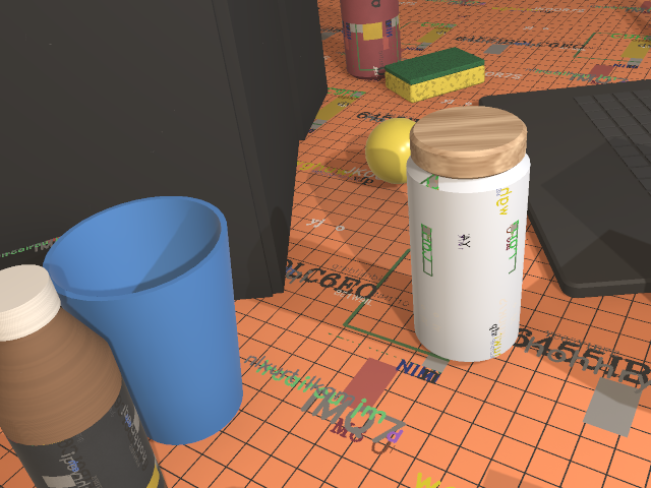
**Question:** Can you tell me which is farther away, the jar at (467, 230) or the ball at (390, 149)?
**Answer:** The ball

**Question:** Is the sponge at (434, 74) in front of the cup at (164, 322), as seen from the camera?
**Answer:** No

**Question:** Which one is closer to the lens, point (181, 216) or point (295, 120), in this image?
**Answer:** Point (181, 216)

**Question:** Point (213, 22) — depth (centimetres)?
**Answer:** Roughly 35 cm

**Question:** What depth would a depth sensor at the camera report for point (388, 171) (centimetres)?
**Answer:** Roughly 54 cm

**Question:** How far is point (3, 171) from where the picture was taken (centimetres)?
**Answer:** Roughly 41 cm

